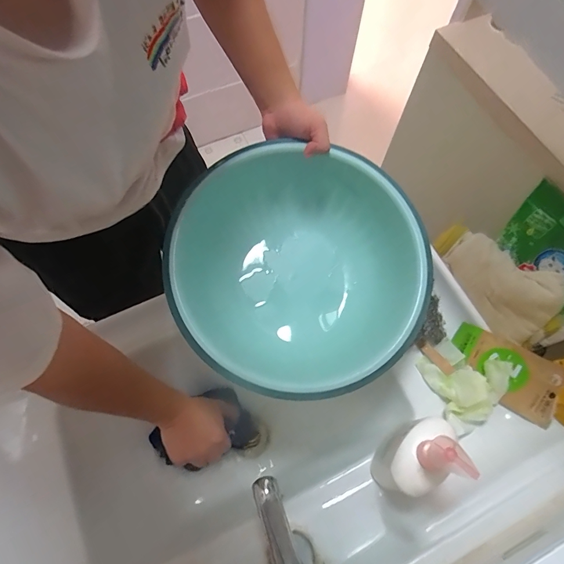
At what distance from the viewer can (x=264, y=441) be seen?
660 millimetres

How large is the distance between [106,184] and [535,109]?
2.724 ft

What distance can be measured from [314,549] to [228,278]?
0.392 metres

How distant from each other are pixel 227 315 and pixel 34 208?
285 millimetres

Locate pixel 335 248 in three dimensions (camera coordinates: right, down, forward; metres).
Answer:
(0.085, -0.054, 0.581)

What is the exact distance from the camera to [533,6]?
0.327m

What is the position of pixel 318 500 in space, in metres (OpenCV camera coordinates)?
(0.052, 0.312, 0.516)

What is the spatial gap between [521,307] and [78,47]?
0.821 m

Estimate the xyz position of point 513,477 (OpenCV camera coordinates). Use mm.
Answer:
(319, 270, 498)

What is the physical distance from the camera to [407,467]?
41.0 cm

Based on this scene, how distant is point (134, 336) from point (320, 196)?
369 mm

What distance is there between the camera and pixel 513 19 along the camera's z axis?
0.359 m

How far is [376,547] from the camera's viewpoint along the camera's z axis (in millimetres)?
479

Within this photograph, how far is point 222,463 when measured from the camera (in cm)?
63.7

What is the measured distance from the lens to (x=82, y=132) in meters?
0.291

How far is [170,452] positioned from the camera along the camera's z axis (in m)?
0.561

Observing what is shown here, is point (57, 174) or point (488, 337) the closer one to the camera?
point (57, 174)

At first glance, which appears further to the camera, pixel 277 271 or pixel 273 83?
pixel 277 271

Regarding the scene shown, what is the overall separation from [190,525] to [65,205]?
498mm

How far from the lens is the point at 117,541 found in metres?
0.503

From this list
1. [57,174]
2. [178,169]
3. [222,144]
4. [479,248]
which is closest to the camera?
[57,174]

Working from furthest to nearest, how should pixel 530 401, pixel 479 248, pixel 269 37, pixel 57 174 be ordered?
pixel 479 248
pixel 530 401
pixel 269 37
pixel 57 174
